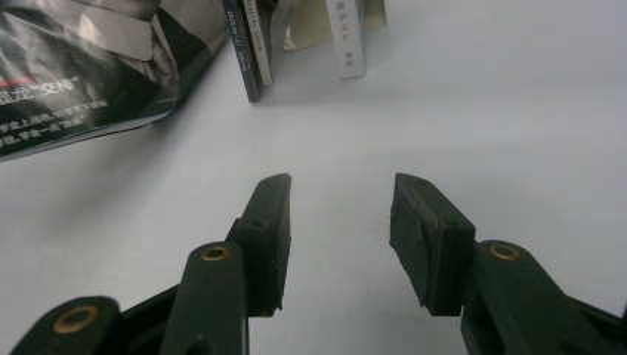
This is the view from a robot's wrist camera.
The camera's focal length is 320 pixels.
<question>From where the camera is, is the surface at (561, 169) the more distant one compared to the surface at (345, 167)? Answer yes or no.</question>
<answer>No.</answer>
<question>Please determine whether the surface at (355, 58) is closer to the camera than the surface at (404, 308). Answer yes or no.</question>
<answer>No.</answer>
<question>Quick one: the surface at (442, 266) or the surface at (595, 197), which is farther out from the camera? Reply in plain English.</question>
<answer>The farther one is the surface at (595, 197).</answer>
<question>What is the true 3D distance from the surface at (345, 167) to the surface at (404, 308)? A rough figure will do. Reply in plain English.</question>
<answer>8cm or so.</answer>
